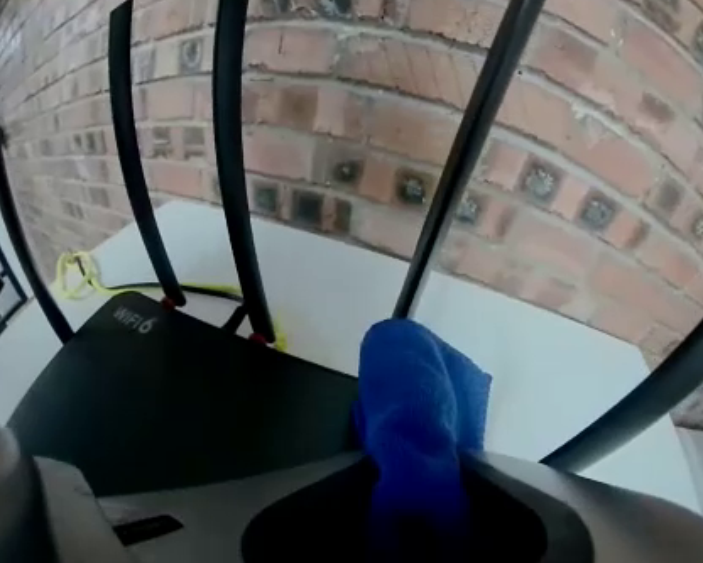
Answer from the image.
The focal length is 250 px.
* **camera-nearest of pixel 590,398 and pixel 582,276:** pixel 590,398
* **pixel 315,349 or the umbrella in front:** umbrella not visible
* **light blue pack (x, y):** light blue pack not found
* **range offset pixel 446,147 behind the cloth seen at 418,393:** 0.158 meters
